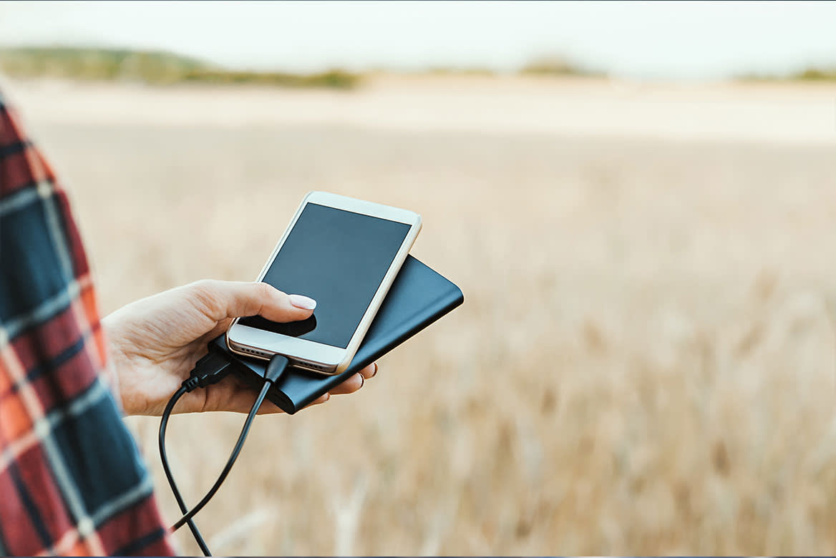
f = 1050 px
camera to the spot at pixel 32,349 distance pls
Reply in plain English.
Depth: 416 mm.
The smartphone at 330,277 is how far from the camera? Reply in plain English.
About 644 mm.
I'd like the distance from the camera to the black power bank at 379,338. Reply in plain English.
Roughly 631 mm.
How far from the camera would you say the spot at pixel 335,291 is? Reply in plain English.
About 639 mm.
How distant is the smartphone at 330,277 from the cable plug at 207,372? Reply in plain English.
Straight line: 95 mm.
Camera distance of the cable plug at 207,372? Reply in plain English.
The cable plug at 207,372 sits about 643 mm away.
